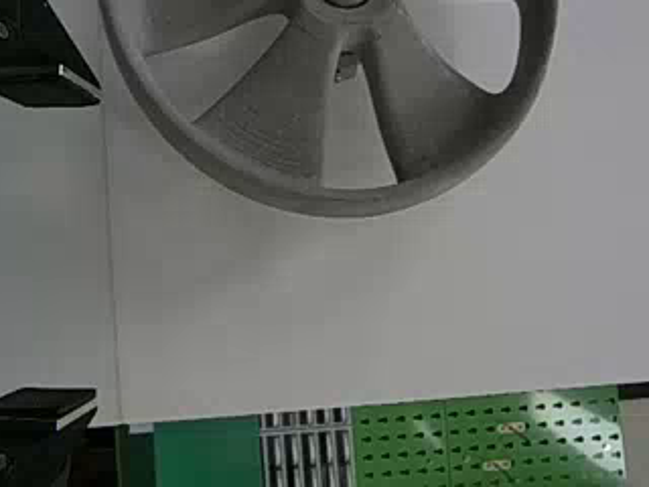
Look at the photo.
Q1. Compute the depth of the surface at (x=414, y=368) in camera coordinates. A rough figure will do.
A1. 14 inches

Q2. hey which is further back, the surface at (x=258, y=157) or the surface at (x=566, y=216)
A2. The surface at (x=566, y=216)

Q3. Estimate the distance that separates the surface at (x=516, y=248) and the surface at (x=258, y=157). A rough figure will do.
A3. 9 inches

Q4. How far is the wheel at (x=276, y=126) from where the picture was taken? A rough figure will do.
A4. 11 inches

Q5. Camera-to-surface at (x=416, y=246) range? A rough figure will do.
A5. 14 inches

